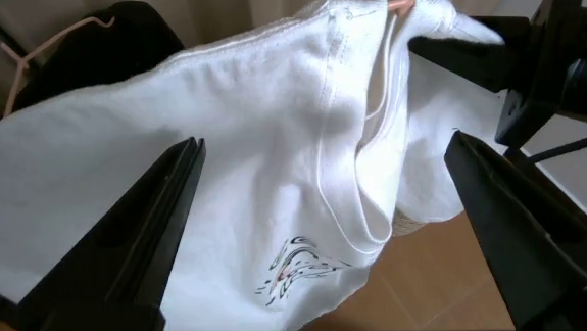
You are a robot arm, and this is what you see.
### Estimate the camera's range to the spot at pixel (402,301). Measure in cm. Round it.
123

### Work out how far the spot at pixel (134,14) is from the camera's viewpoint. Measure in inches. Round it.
17

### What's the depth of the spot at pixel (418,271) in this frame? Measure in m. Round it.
1.28

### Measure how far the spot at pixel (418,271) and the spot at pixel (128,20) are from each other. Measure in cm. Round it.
125

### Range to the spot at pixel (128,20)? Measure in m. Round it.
0.43

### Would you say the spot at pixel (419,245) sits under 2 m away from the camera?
Yes.

